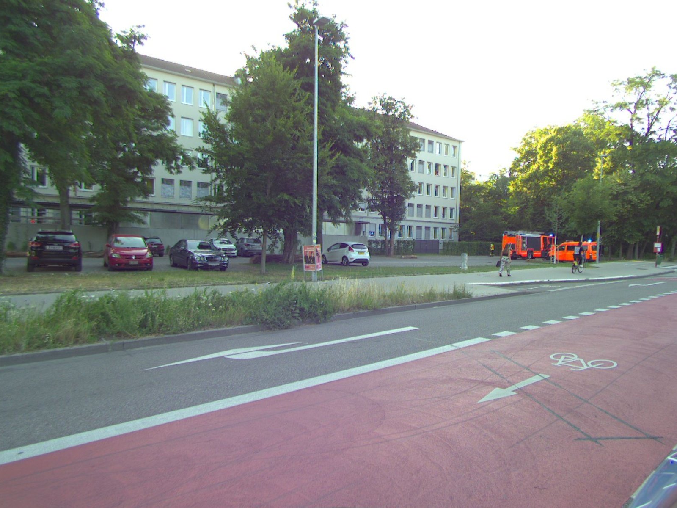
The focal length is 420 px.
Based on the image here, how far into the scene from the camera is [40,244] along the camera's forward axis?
1635cm

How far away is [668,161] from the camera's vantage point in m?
50.3

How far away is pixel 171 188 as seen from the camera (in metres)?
43.9

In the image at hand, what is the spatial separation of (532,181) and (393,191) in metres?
38.7

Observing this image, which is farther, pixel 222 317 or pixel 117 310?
pixel 222 317

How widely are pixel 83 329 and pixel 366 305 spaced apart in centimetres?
566

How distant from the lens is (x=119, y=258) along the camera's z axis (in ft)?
58.8

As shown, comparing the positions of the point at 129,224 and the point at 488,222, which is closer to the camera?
the point at 129,224

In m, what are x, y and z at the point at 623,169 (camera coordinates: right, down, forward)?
(30.99, -8.77, 45.11)

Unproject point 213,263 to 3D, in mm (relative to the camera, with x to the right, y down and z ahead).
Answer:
(-5732, 413, 19402)

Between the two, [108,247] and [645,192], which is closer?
[108,247]

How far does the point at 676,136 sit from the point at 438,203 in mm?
29810

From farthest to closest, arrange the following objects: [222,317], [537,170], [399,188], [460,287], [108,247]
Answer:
[537,170], [399,188], [108,247], [460,287], [222,317]

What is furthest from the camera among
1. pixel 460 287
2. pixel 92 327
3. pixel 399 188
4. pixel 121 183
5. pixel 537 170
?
pixel 537 170

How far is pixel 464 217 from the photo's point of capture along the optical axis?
250 feet

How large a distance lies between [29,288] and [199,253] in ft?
31.1

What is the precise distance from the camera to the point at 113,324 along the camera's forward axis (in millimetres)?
6785

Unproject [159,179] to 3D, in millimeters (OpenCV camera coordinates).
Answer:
(-18319, -7300, 43079)

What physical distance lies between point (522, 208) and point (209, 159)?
6015 cm

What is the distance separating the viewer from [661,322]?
336 inches

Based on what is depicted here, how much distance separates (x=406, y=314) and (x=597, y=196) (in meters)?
26.6

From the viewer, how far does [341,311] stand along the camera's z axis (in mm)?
9238

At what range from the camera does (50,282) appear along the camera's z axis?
12040 millimetres
